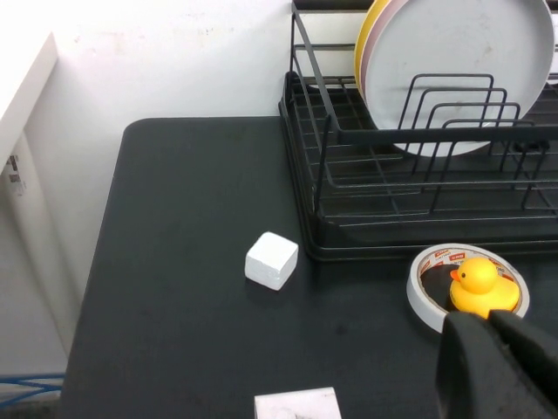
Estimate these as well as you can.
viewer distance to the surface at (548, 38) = 56.2 cm.
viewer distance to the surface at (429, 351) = 41.7 cm.
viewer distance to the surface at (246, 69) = 72.8 cm.
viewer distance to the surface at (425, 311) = 43.4 cm.
